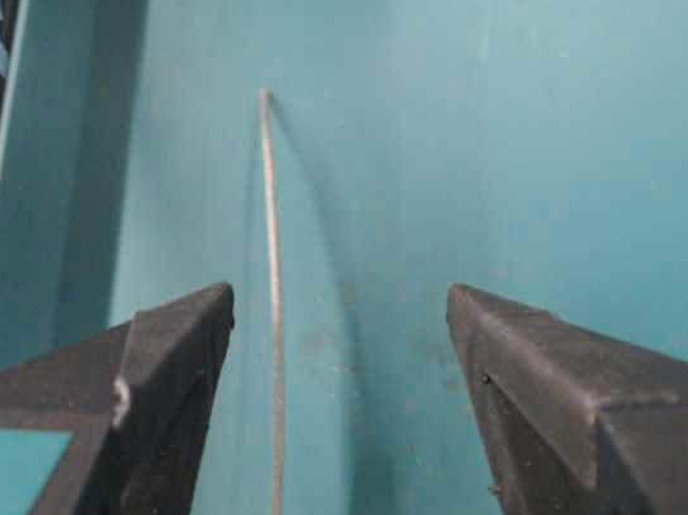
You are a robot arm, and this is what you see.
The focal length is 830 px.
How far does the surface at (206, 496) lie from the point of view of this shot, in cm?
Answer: That's 20.4 cm.
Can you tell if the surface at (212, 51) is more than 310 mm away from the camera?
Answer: no
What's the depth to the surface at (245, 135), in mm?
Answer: I'd estimate 230 mm.
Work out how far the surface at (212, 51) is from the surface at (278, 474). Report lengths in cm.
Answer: Approximately 11.9 cm.
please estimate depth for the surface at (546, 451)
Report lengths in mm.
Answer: It's roughly 123 mm from the lens.
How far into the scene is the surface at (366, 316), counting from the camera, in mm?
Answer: The surface at (366, 316) sits about 217 mm away.
